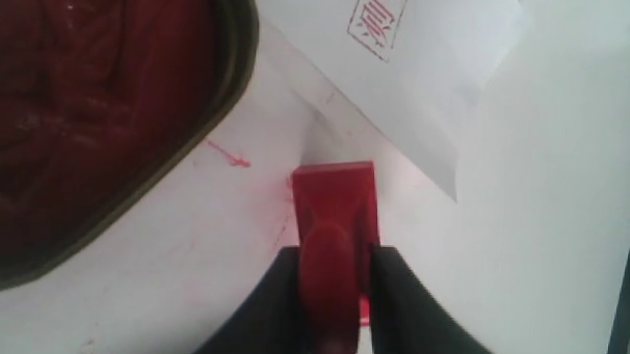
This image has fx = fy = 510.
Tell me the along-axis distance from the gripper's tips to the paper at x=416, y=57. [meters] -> 0.077 meters
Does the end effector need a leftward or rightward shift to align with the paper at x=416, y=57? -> Right
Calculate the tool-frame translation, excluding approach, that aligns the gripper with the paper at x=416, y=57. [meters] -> Right: 0.028 meters and up: 0.038 meters
